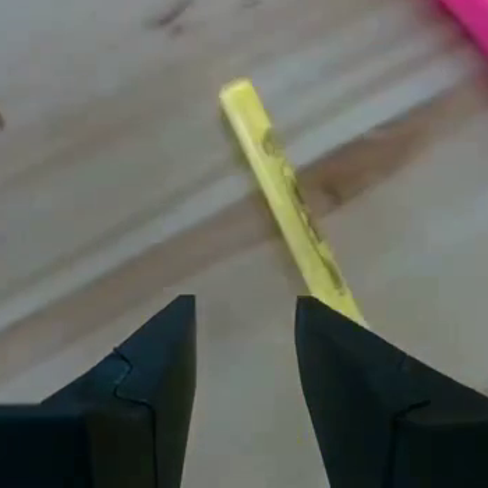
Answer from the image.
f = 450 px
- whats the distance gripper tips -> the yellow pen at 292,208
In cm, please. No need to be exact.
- about 4 cm
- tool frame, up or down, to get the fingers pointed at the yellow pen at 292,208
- up
